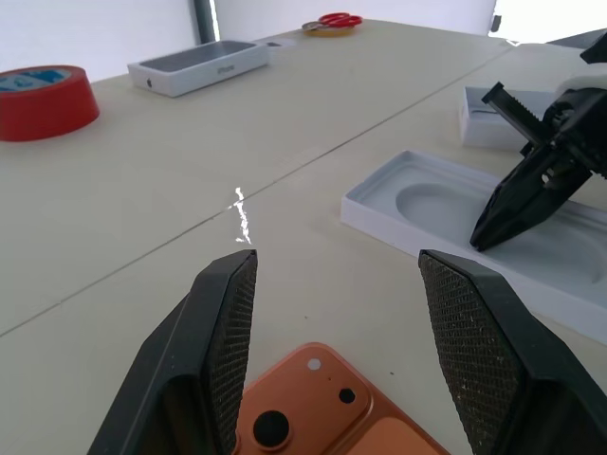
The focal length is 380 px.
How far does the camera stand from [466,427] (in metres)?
0.076

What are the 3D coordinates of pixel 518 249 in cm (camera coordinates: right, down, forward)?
(13.3, 1.2, 23.1)

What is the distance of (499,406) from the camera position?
0.208 feet

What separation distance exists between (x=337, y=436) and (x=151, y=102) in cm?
47.3

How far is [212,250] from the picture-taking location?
0.249 metres

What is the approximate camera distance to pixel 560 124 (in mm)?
223

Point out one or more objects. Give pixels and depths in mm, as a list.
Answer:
- phone [332,409]: 149 mm

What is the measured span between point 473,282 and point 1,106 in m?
0.502

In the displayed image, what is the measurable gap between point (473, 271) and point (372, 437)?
0.094m

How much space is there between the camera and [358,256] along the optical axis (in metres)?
0.238

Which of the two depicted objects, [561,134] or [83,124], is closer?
[561,134]

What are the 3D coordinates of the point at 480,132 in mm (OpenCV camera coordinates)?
(163, -91, 343)

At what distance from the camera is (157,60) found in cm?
53.3

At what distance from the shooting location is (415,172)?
0.313 metres

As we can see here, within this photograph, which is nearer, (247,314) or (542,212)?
(247,314)

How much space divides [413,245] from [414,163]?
111 millimetres

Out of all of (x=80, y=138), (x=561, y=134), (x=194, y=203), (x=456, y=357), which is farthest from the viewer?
(x=80, y=138)

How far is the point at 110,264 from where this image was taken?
242mm
